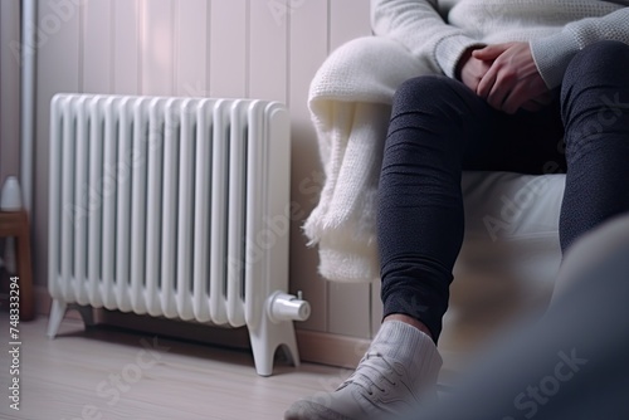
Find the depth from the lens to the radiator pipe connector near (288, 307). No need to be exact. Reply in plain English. From where the picture was taken, the radiator pipe connector near (288, 307) is about 2.5 m away.
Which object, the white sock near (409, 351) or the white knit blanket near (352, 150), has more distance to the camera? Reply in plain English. In terms of distance to the camera, between the white sock near (409, 351) and the white knit blanket near (352, 150) the larger belongs to the white knit blanket.
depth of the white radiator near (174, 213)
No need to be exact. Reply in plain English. The distance between the lens and the white radiator near (174, 213) is 2.7 m.
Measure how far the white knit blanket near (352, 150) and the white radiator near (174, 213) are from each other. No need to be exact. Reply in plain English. Taking depth into account, the white knit blanket near (352, 150) and the white radiator near (174, 213) are 0.7 m apart.
